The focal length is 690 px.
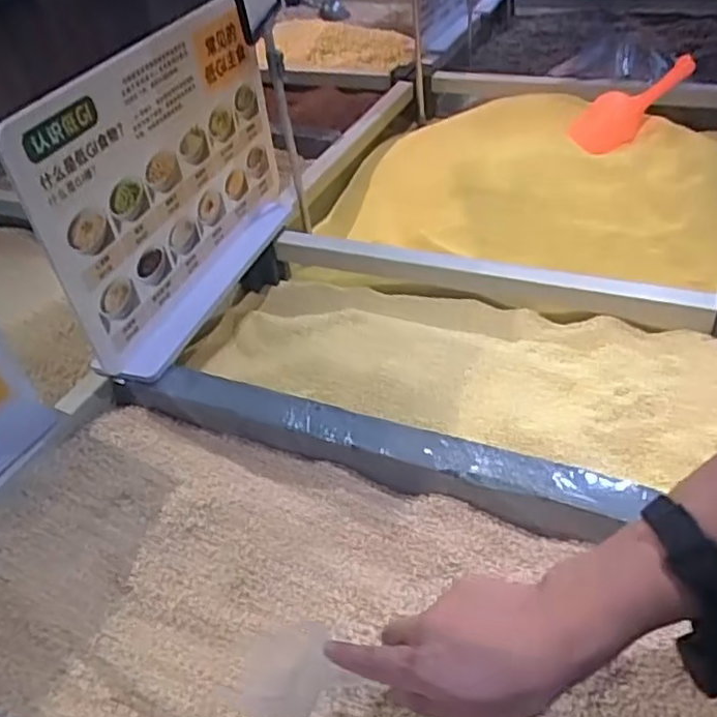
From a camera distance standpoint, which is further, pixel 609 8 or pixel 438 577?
pixel 609 8

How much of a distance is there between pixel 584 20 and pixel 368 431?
1771mm

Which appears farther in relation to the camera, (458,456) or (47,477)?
(47,477)

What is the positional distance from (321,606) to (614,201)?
2.346ft

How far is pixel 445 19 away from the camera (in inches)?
68.65

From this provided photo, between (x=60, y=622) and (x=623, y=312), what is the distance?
709 millimetres

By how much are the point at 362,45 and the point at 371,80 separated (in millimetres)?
153

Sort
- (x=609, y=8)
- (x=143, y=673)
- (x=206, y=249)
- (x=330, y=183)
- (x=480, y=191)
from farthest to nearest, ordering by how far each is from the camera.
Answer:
(x=609, y=8), (x=330, y=183), (x=480, y=191), (x=206, y=249), (x=143, y=673)

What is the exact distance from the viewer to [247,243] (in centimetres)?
101.1

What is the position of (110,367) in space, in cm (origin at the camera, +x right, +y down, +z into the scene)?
(-27.8, 1.0, 78.4)

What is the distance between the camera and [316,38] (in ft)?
5.22

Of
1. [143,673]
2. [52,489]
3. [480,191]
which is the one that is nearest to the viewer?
[143,673]

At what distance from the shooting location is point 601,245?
97.2cm

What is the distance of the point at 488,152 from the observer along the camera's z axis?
44.99 inches

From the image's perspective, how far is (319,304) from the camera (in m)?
1.04

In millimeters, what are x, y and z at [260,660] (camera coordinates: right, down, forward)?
(-80, 248, 576)

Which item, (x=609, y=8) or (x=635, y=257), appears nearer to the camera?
(x=635, y=257)

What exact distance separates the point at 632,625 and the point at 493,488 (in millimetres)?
247

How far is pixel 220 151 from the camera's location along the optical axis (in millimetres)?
905

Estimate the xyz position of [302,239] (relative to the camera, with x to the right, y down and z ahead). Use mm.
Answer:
(-81, -173, 1006)

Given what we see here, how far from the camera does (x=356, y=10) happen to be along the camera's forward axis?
196.7 cm

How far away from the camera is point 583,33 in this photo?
6.386 ft

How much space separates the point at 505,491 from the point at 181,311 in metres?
0.48
